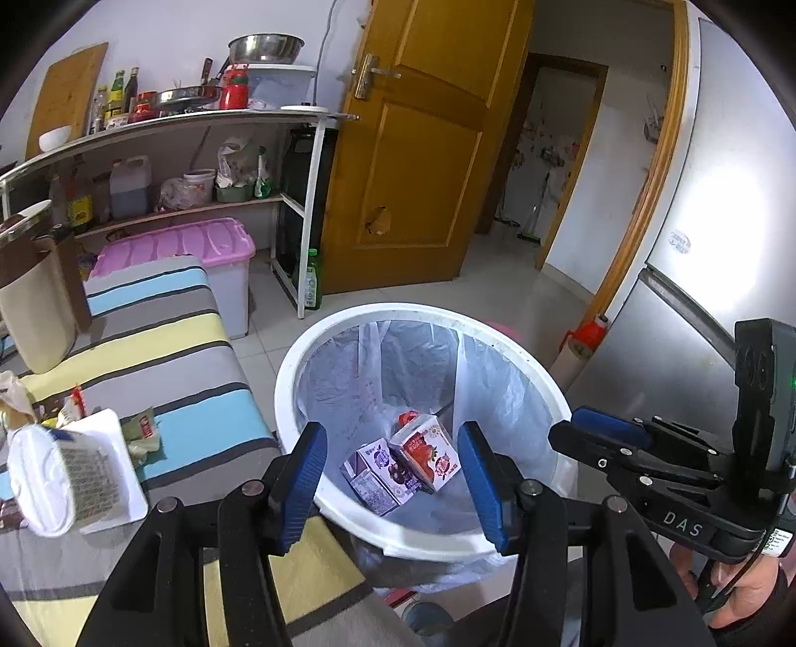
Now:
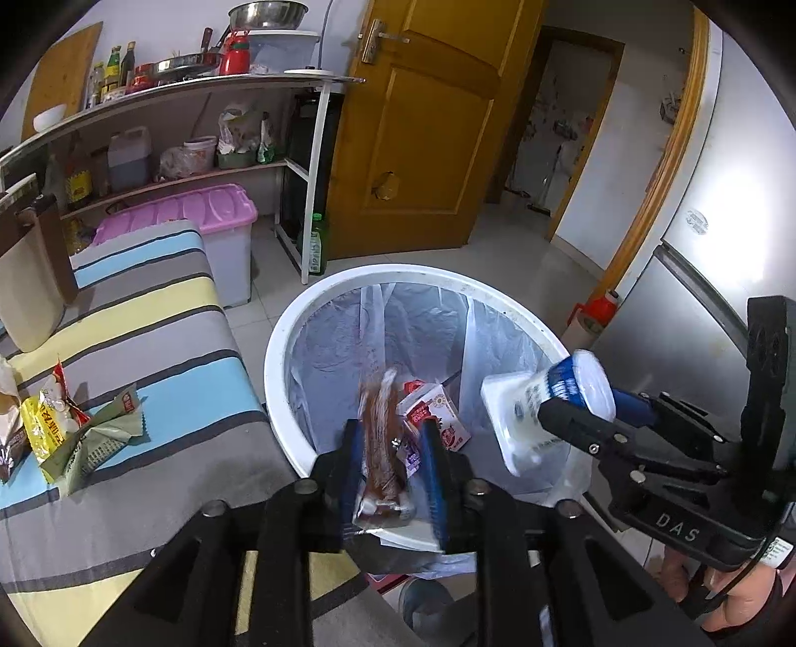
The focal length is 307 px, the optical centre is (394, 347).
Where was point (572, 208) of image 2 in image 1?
[561, 235]
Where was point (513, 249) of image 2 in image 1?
[504, 279]
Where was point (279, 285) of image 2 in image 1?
[276, 319]
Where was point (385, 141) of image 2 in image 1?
[377, 176]
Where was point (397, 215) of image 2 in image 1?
[390, 249]
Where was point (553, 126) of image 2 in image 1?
[541, 153]
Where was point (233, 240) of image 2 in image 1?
[231, 275]
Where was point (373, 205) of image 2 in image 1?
[367, 240]
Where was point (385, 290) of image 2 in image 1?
[381, 328]
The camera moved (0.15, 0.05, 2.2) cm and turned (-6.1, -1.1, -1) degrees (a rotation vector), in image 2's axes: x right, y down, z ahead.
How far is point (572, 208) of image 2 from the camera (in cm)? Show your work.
Same point in image 1: (561, 235)
Lens distortion: too large to triangulate
Estimated depth ≈ 193.2 cm
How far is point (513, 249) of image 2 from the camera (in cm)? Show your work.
Same point in image 1: (504, 279)
Lens distortion: too large to triangulate
Estimated depth ≈ 184.3 cm
